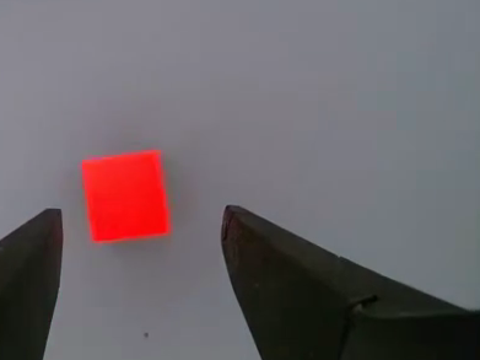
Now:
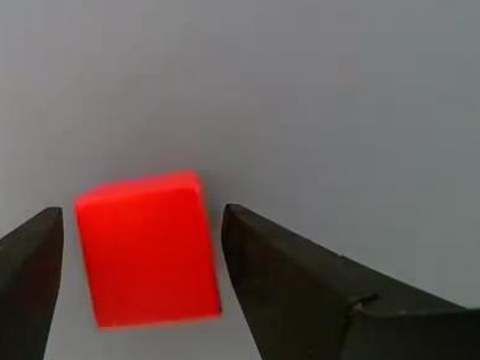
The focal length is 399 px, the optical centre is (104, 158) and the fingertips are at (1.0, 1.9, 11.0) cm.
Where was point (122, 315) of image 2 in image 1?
[110, 233]
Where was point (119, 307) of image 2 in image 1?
[109, 228]
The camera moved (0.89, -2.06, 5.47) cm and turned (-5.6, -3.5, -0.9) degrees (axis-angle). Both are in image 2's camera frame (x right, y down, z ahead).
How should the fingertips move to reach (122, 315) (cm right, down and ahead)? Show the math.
Match in image 1: (110, 233)
Lens distortion: small
Without the rotation = (110, 233) rotated by (5.6, 3.5, 0.9) degrees = (133, 194)
Disparity in y = 194 − 315 = -121 px
Pixels from centre = 194 − 158 = 36 px
Depth = (focal length × move down − pixels from centre × move ahead) / disparity = (399 × (-2.06) − 36 × 5.47) / (-121) = (-821.94 − 196.92) / (-121) = -1018.86 / (-121) = 8.4 cm
Right of the camera = (x − centre x) × depth / focal length = (122 − 104) × 8.4 / 399 = 0.4 cm
Down from the camera = (y − centre y) × depth / focal length = (315 − 158) × 8.4 / 399 = 3.3 cm
Offset = (right, down, depth) − fingertips = (0.4, 3.3, 8.4) − (1.0, 1.9, 11.0) = (-0.6, 1.4, -2.6) cm
Is that point where the fingertips would close? maybe
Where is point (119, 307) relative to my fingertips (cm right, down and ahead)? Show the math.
Match in image 1: (109, 228)
Lens distortion: small
Without the rotation = (109, 228) rotated by (5.6, 3.5, 0.9) degrees = (132, 189)
Disparity in y = 189 − 307 = -118 px
Pixels from centre = 189 − 158 = 31 px
Depth = (focal length × move down − pixels from centre × move ahead) / disparity = (399 × (-2.06) − 31 × 5.47) / (-118) = (-821.94 − 169.57) / (-118) = -991.51 / (-118) = 8.4 cm
Right of the camera = (x − centre x) × depth / focal length = (119 − 104) × 8.4 / 399 = 0.3 cm
Down from the camera = (y − centre y) × depth / focal length = (307 − 158) × 8.4 / 399 = 3.1 cm
Offset = (right, down, depth) − fingertips = (0.3, 3.1, 8.4) − (1.0, 1.9, 11.0) = (-0.7, 1.2, -2.6) cm
Is that point where the fingertips would close? maybe
